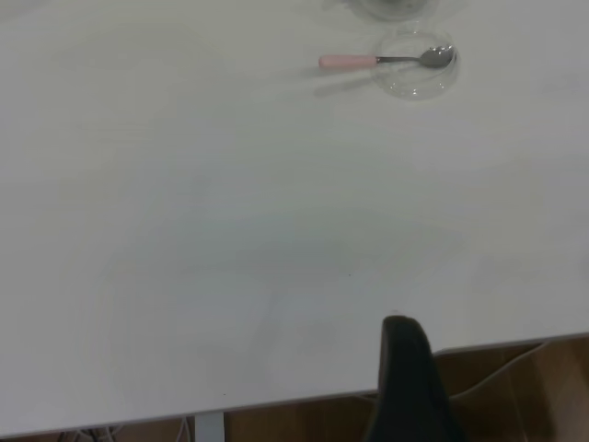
<question>Depth estimate for the spot at pixel 2,390, please.</question>
<answer>Along the camera's viewing axis, the spot at pixel 2,390 is 46.5 cm out.</answer>
<question>Guess how far the spot at pixel 74,47 is from the lens.</question>
<answer>In camera coordinates, the spot at pixel 74,47 has a depth of 60.8 cm.</answer>
<question>Can you tell how far the spot at pixel 444,123 is from the camera?</question>
<answer>From the viewpoint of this photo, the spot at pixel 444,123 is 54.9 cm away.</answer>
<question>What's the distance to the spot at pixel 12,60 from the camera position?</question>
<answer>The range from the camera to the spot at pixel 12,60 is 60.4 cm.</answer>
<question>depth from camera for the spot at pixel 367,188</question>
<answer>The spot at pixel 367,188 lies at roughly 52.7 cm from the camera.</answer>
<question>Looking at this photo, what's the depth of the spot at pixel 433,61?</question>
<answer>The spot at pixel 433,61 has a depth from the camera of 57.4 cm.</answer>
<question>How far does the camera sit from the spot at pixel 449,295?</question>
<answer>The distance between the lens and the spot at pixel 449,295 is 48.3 cm.</answer>
